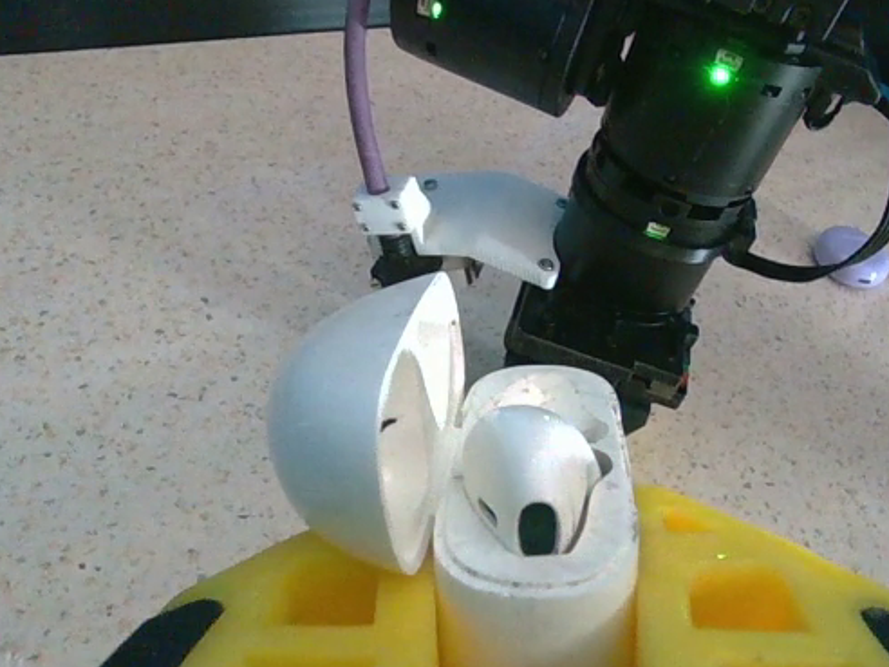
If you removed whichever of the lid or the white earbud at (532, 470) is further left in the image, which would remain?
Answer: The white earbud
If a robot asked for the leftmost of the lid and the white earbud at (532, 470) picked the lid, did it make a mistake?
Answer: No
